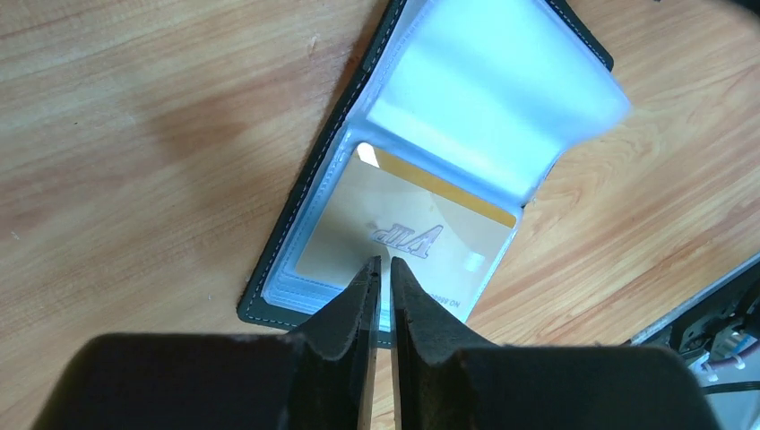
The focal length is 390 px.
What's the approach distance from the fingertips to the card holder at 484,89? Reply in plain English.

42mm.

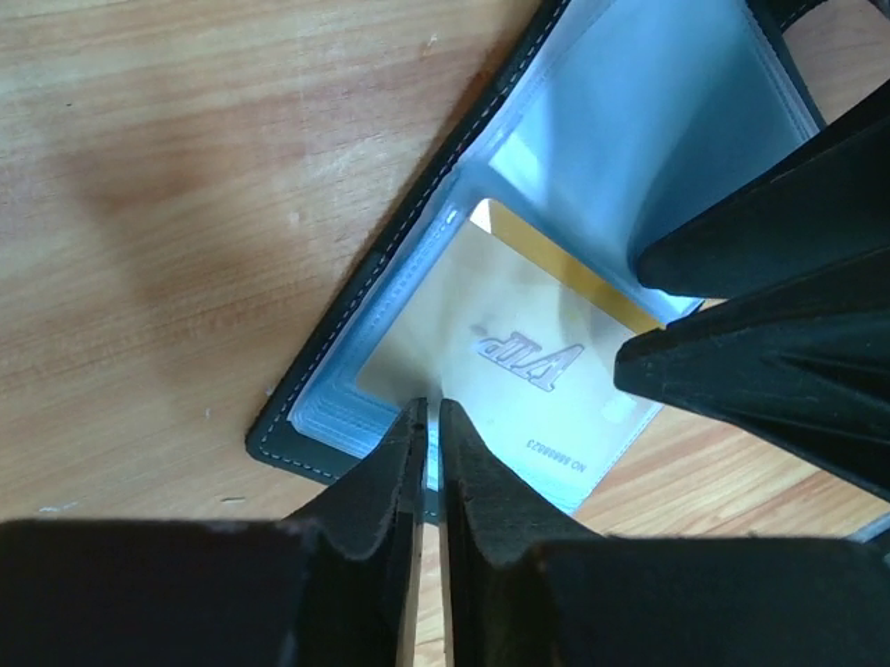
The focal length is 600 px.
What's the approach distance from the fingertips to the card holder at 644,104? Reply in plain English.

52mm.

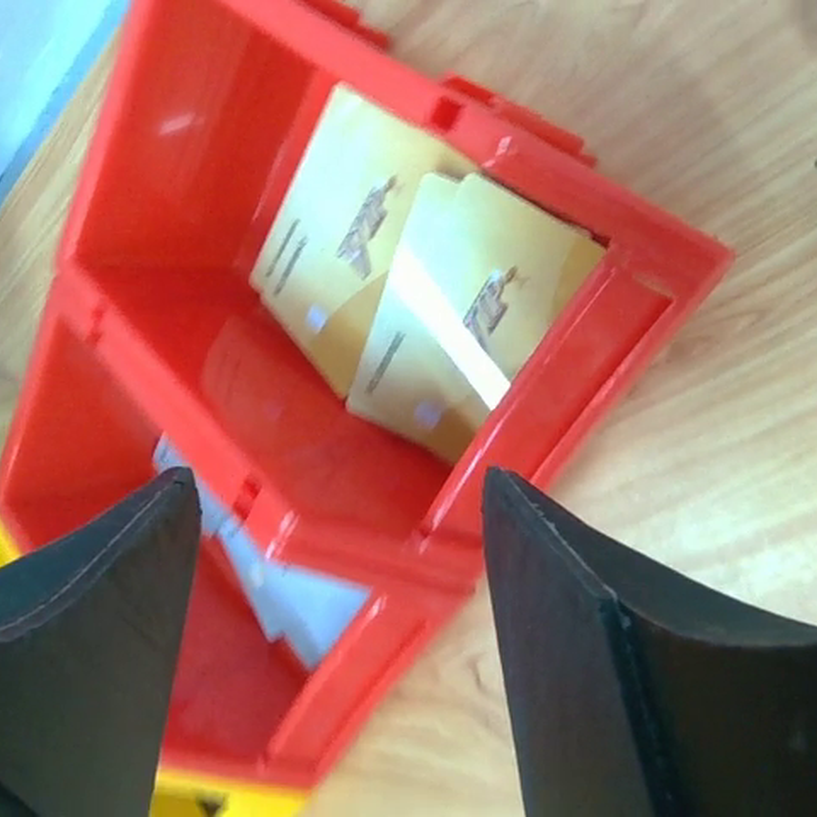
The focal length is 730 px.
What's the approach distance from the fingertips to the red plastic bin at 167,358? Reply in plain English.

83mm.

